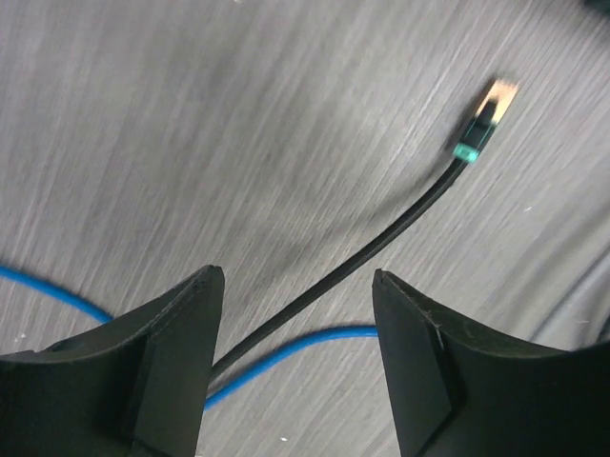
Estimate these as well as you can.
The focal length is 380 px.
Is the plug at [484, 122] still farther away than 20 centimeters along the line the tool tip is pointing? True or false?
false
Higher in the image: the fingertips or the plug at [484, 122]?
the plug at [484, 122]
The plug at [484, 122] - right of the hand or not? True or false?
true
